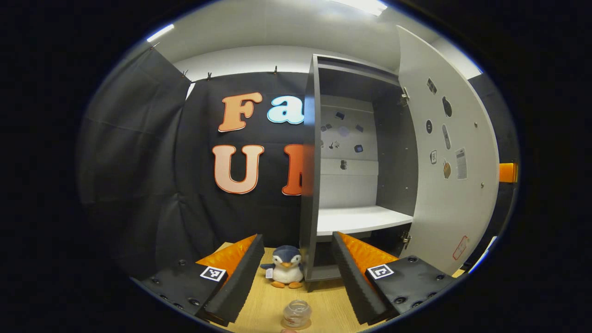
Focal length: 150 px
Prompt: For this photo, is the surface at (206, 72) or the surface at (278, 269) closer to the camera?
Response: The surface at (278, 269)

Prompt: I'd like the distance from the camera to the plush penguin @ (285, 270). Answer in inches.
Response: 15.0 in

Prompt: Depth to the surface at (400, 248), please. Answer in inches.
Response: 13.9 in

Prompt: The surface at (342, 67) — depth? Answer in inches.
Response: 14.8 in

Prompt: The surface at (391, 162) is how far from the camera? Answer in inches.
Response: 20.1 in

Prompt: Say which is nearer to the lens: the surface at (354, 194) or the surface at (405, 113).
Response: The surface at (405, 113)

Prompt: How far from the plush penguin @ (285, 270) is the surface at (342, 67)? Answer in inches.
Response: 31.8 in

